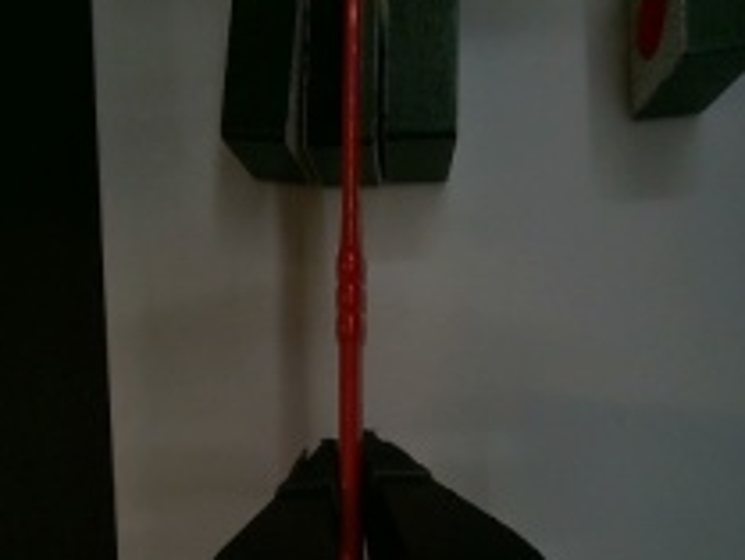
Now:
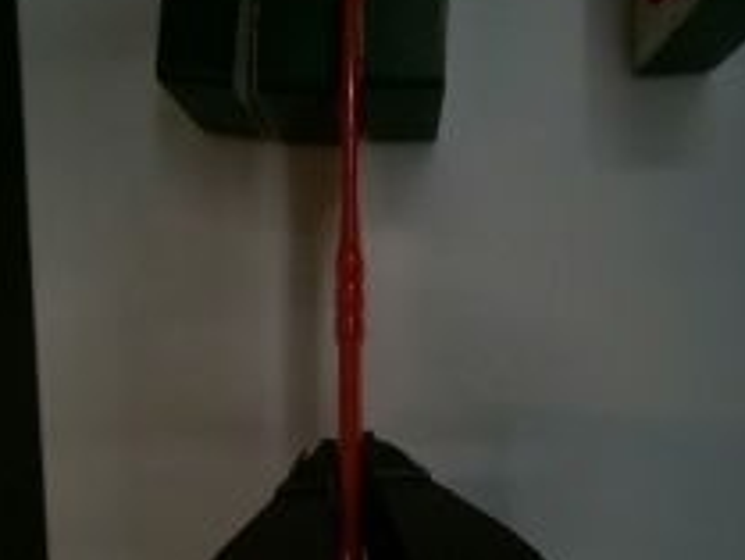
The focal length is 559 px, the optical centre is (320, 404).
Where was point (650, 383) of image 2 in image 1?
[656, 386]
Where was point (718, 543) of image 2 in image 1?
[724, 531]
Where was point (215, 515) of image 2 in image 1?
hidden
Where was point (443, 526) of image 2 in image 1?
on the gripper
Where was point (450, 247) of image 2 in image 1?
[474, 272]
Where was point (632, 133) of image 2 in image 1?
[632, 169]
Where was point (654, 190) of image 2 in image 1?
[653, 217]
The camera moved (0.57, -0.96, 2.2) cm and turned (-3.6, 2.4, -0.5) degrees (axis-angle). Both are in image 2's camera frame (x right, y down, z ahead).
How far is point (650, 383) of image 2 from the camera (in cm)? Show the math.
Same point in image 1: (656, 386)
Lens distortion: small
Without the rotation = (656, 386) rotated by (3.6, -2.4, 0.5) degrees = (626, 354)
Parallax in y = 354 - 383 = -29 px
Pixels from centre = 354 - 404 = -50 px
Depth = (focal length * move down - pixels from centre * move ahead) / parallax = (559 * (-0.96) - (-50) * 2.2) / (-29) = (-536.64 - (-110)) / (-29) = -426.64 / (-29) = 14.7 cm
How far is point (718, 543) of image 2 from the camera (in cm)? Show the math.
Same point in image 1: (724, 531)
Lens distortion: small, but non-square pixels can throw off triangulation
Depth ~ 15.3 cm
